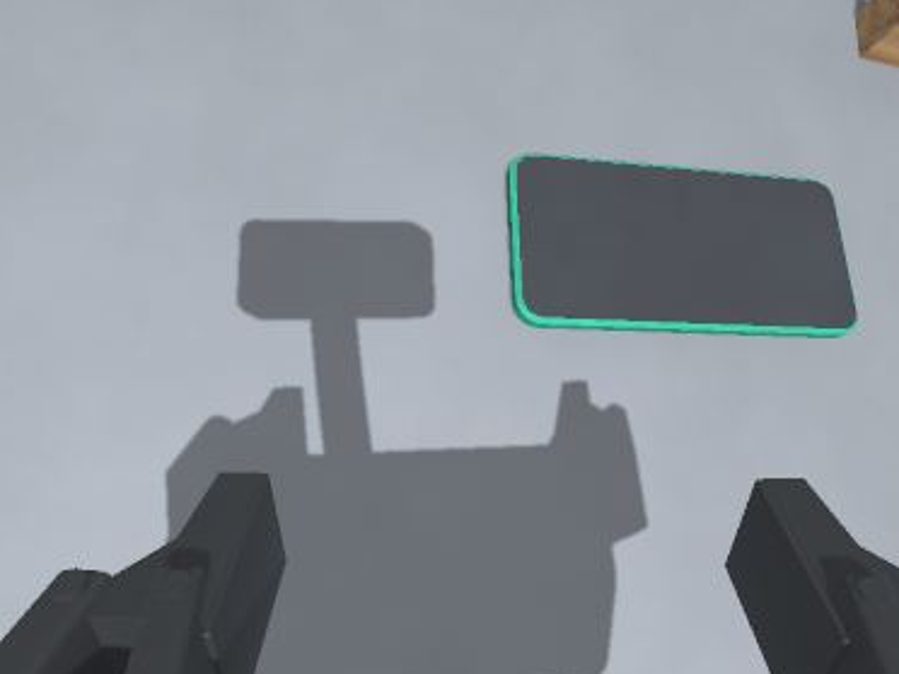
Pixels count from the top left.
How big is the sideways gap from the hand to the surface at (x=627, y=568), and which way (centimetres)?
right by 4.7cm

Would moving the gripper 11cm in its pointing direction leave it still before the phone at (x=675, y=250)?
yes

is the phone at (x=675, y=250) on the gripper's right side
yes

